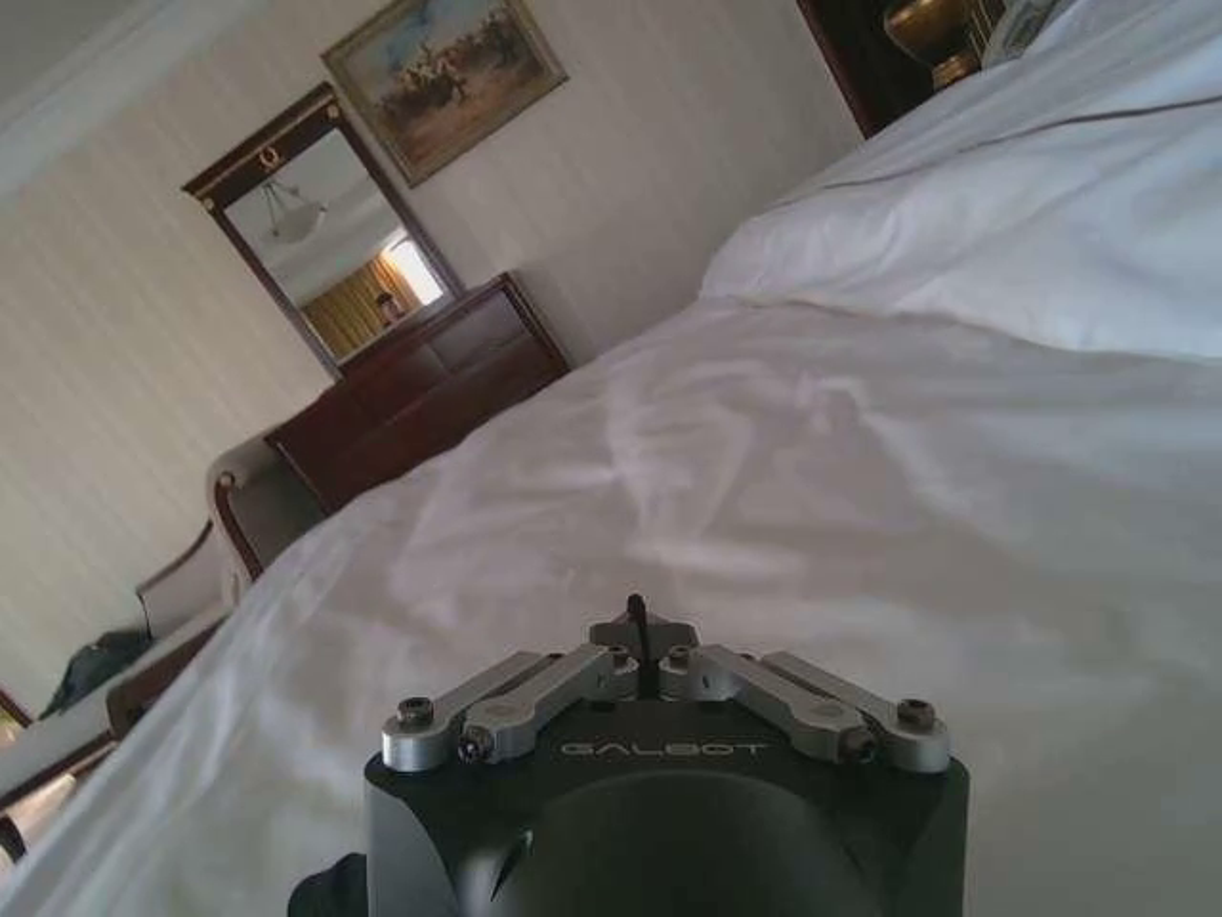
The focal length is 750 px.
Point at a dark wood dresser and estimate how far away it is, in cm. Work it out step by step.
Position in the image: (478, 354)
Edges: (296, 471), (533, 317)
Size in pixels = √((533 − 296)² + (471 − 317)²) = 283 px
Physical size ≈ 113.4 cm
Distance from the camera = focal length × physical size / size in pixels = 750 × 113.4 / 283 = 300.5 cm
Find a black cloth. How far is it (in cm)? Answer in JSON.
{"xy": [96, 663], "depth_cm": 322.2}
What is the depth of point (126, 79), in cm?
296.6
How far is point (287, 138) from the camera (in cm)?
304.0
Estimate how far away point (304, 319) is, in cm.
322.5
